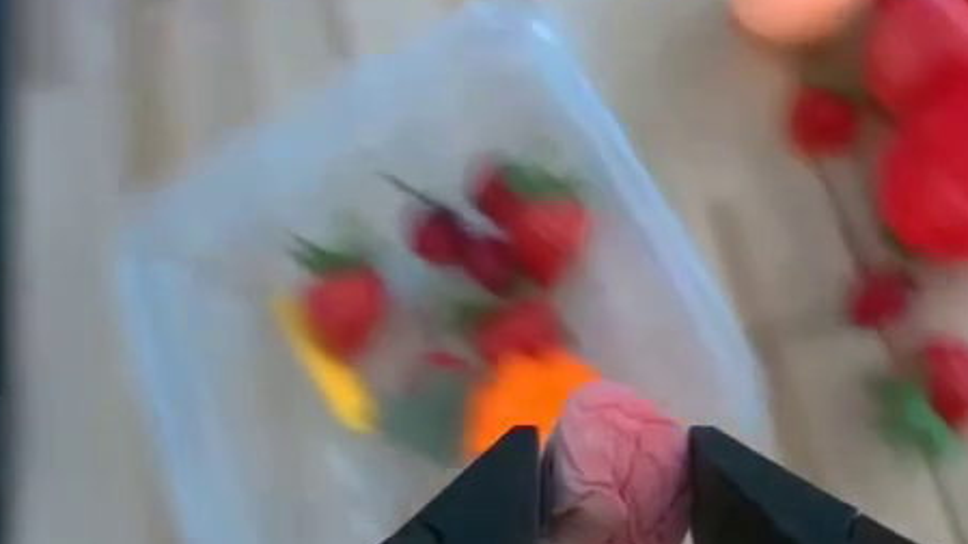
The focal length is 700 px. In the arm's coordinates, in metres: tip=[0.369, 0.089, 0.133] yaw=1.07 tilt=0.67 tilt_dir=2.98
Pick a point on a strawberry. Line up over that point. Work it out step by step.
Strawberry: pixel (958, 378)
Spot straight below the gripper: (632, 455)
Gap right in the picture ≈ 0.079 m
Gap up in the picture ≈ 0.032 m
Picture right, in the arm's axes = (cos(yaw), sin(yaw)) = (cos(1.07), sin(1.07)) = (0.480, 0.877)
Picture up, in the arm's axes = (-sin(yaw), cos(yaw)) = (-0.877, 0.480)
Move = gap right × picture right + gap up × picture up = 0.079 × (0.480, 0.877) + 0.032 × (-0.877, 0.480) = (0.010, 0.085) m
Target = tip + move = (0.369, 0.089) + (0.010, 0.085) = (0.379, 0.174) m
Length of the move = √(0.010² + 0.085²) = 0.086 m
Lined up to begin with (within 0.02 m)? 0.086 ≥ 0.02, so no
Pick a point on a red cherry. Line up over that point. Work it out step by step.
Red cherry: pixel (822, 121)
Spot straight below the gripper: (632, 455)
Gap right in the picture ≈ 0.051 m
Gap up in the picture ≈ 0.128 m
Picture right, in the arm's axes = (cos(yaw), sin(yaw)) = (cos(1.07), sin(1.07)) = (0.480, 0.877)
Picture up, in the arm's axes = (-sin(yaw), cos(yaw)) = (-0.877, 0.480)
Move = gap right × picture right + gap up × picture up = 0.051 × (0.480, 0.877) + 0.128 × (-0.877, 0.480) = (-0.088, 0.106) m
Target = tip + move = (0.369, 0.089) + (-0.088, 0.106) = (0.281, 0.195) m
Length of the move = √((-0.088)² + 0.106²) = 0.138 m
Lined up to begin with (within 0.02 m)? 0.138 ≥ 0.02, so no
